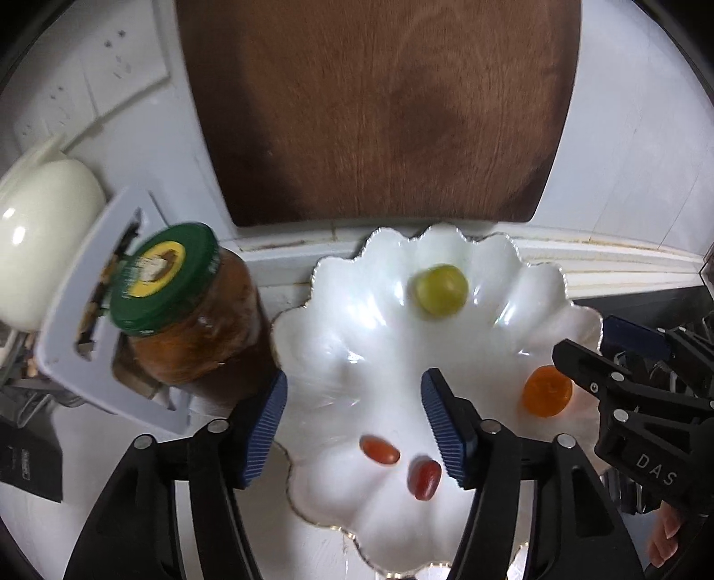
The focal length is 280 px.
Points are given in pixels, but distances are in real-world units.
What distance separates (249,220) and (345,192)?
83 millimetres

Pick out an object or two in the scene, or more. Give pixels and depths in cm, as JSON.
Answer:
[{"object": "scalloped white bowl", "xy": [575, 321], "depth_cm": 19.3}]

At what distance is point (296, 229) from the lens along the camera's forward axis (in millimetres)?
262

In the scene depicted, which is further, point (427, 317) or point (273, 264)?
point (273, 264)

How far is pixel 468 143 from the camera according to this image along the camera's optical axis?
0.514 feet

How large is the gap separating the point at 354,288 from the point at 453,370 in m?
0.114

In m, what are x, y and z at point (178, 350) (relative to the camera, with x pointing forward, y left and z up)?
(0.129, 0.098, -0.027)

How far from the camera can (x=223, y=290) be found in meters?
0.147

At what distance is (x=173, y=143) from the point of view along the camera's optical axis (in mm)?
166

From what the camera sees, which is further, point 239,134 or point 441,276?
point 441,276

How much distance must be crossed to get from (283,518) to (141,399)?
14.5 centimetres

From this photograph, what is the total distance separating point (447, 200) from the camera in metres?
0.197

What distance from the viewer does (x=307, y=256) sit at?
0.901 ft

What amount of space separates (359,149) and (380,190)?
3.7cm

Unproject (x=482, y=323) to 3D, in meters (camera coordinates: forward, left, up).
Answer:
(0.250, -0.127, -0.020)

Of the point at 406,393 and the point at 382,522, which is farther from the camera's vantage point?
the point at 406,393

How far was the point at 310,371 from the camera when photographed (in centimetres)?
20.2

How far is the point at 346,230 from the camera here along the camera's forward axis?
265 millimetres
